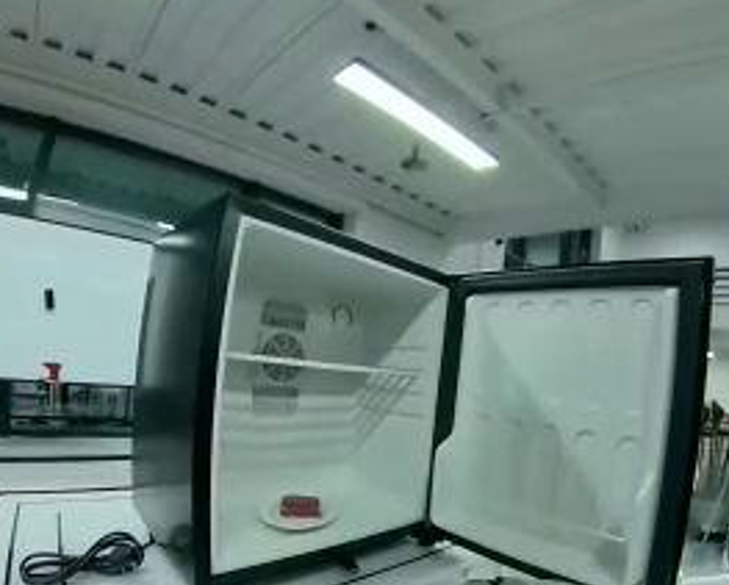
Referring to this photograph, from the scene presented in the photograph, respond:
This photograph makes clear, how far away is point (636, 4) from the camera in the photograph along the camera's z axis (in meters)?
1.600

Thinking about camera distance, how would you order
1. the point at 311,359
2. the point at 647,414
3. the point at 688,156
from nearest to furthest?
the point at 647,414
the point at 311,359
the point at 688,156

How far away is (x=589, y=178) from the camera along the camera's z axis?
10.623 feet

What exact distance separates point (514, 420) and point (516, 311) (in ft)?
0.549

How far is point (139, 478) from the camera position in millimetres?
659

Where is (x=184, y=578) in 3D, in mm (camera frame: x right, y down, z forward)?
(-272, 372, 508)

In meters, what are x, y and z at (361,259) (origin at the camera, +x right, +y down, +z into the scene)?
(-0.005, -0.048, 0.630)

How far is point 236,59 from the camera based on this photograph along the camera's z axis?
9.276ft

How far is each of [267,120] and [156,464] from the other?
3.493 meters

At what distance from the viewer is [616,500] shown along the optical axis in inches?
16.24

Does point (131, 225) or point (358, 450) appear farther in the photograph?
point (131, 225)

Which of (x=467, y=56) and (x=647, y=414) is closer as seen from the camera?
(x=647, y=414)

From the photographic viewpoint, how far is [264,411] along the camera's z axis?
2.434 ft

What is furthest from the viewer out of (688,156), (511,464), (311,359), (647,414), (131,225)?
(131,225)

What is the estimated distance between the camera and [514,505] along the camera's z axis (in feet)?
1.754

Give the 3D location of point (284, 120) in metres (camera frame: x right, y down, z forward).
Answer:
(-0.693, -1.411, 3.570)

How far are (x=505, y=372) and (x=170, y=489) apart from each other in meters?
0.498

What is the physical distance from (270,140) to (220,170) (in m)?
0.590

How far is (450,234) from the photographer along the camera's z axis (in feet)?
15.548

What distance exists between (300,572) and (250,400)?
0.297m

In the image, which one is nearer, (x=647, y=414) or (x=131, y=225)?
(x=647, y=414)

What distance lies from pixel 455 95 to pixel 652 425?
2806 millimetres

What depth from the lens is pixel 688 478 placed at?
1.151 feet
